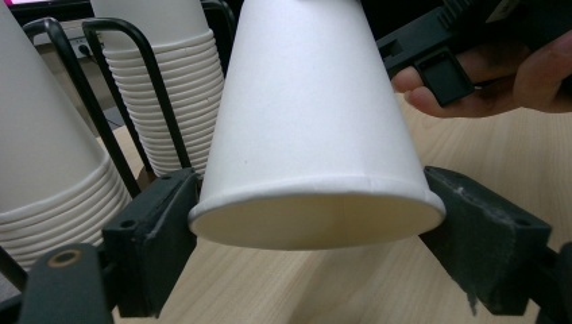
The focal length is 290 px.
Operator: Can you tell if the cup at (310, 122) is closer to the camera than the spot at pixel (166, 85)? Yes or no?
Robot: Yes.
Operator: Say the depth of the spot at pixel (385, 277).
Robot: The depth of the spot at pixel (385, 277) is 15.2 cm.
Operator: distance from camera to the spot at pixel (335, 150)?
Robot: The camera is separated from the spot at pixel (335, 150) by 6.4 cm.
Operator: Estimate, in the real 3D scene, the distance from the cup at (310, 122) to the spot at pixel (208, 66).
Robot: The Euclidean distance from the cup at (310, 122) to the spot at pixel (208, 66) measures 15.6 cm.
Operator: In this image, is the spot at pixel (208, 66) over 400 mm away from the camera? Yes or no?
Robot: No.
